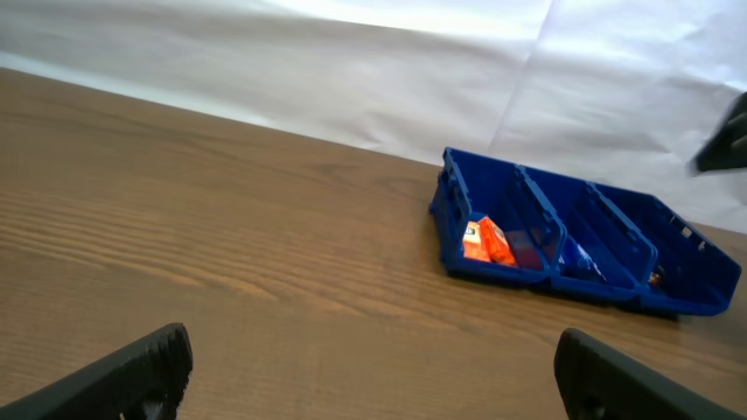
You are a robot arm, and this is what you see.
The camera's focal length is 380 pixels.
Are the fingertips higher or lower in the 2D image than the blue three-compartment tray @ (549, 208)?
Lower

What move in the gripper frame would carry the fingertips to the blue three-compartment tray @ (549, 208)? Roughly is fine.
17 cm to the right, 10 cm down and 29 cm forward

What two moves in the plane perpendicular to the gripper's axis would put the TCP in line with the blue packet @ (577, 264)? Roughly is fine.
20 cm to the right and 15 cm down

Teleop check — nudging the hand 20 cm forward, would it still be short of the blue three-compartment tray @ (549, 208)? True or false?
True

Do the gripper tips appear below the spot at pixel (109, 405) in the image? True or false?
False

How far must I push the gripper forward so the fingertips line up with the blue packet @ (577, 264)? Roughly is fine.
~27 cm

